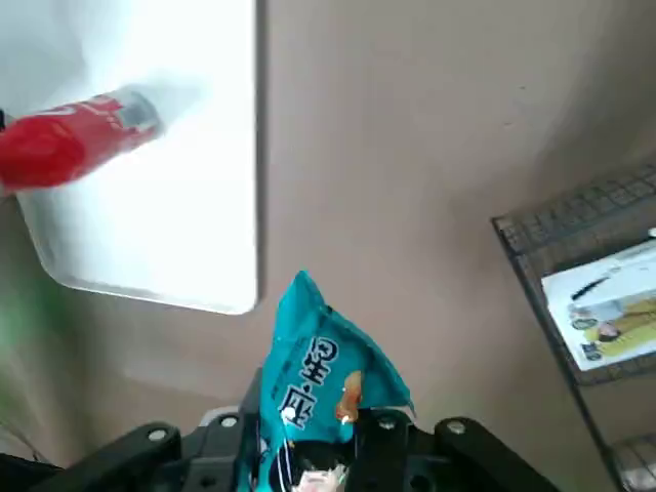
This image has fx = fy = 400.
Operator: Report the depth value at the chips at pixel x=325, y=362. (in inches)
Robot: 4.5 in.
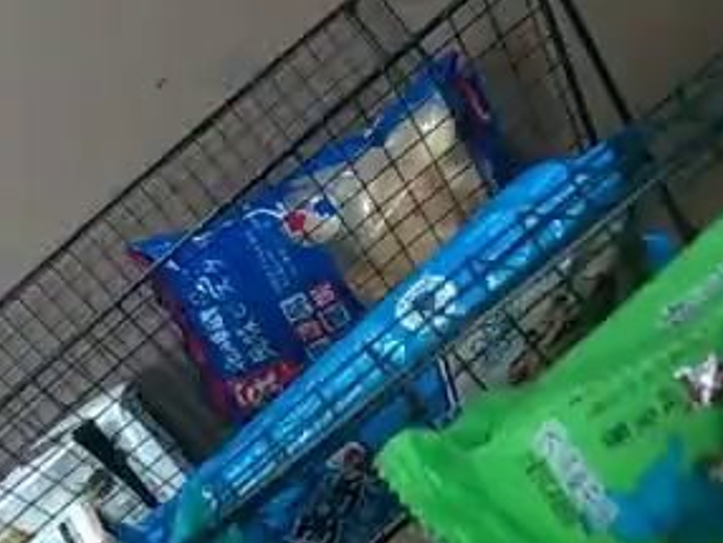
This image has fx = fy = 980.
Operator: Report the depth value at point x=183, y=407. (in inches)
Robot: 20.9 in.
